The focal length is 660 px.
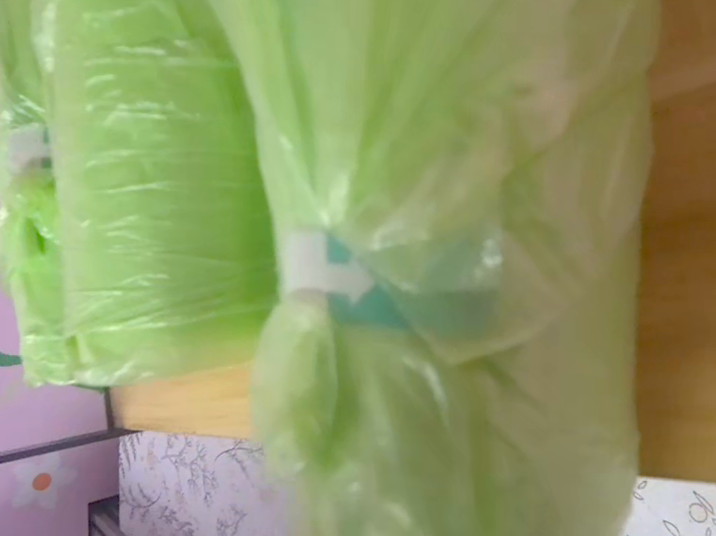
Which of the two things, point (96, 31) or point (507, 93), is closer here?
point (507, 93)

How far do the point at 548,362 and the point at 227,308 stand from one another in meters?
0.064

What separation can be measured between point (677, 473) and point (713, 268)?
0.094 ft

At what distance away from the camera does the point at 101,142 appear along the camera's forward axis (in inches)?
4.75

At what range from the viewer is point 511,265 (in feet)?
0.231

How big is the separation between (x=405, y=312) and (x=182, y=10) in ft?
0.230

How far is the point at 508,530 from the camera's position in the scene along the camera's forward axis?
73 mm

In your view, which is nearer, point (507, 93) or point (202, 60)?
point (507, 93)

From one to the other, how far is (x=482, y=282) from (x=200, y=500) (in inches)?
21.80

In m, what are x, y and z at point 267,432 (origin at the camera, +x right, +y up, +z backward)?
(-0.011, -0.020, -0.086)

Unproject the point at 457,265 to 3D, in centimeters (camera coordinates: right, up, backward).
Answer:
(1.1, 0.0, -7.1)

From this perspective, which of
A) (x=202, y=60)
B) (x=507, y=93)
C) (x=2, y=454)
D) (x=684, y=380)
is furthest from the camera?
(x=2, y=454)

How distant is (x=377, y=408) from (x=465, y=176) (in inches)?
1.02

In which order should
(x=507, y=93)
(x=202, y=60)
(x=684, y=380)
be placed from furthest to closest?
(x=202, y=60)
(x=684, y=380)
(x=507, y=93)

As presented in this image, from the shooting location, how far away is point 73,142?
0.125 meters

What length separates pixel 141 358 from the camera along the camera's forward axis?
0.120 meters

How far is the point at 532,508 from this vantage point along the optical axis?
7.4cm

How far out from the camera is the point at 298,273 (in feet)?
0.265

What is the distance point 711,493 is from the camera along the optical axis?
0.254m

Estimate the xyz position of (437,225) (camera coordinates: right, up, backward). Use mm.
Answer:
(9, 4, -71)

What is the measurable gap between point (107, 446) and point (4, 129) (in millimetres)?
662

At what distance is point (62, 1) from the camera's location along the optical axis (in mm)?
124

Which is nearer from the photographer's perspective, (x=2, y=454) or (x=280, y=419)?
(x=280, y=419)
